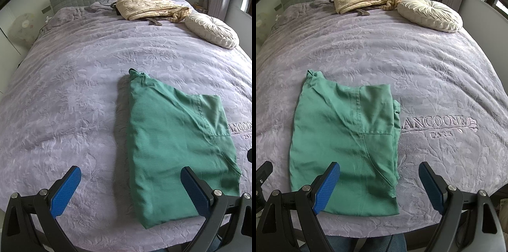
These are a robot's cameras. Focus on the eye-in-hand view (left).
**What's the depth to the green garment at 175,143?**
22.3 cm

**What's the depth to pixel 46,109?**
33.6 cm

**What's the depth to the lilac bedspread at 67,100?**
33.6 cm

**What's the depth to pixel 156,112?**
25.0 cm

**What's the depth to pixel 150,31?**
45.2 cm

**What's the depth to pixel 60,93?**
35.2 cm

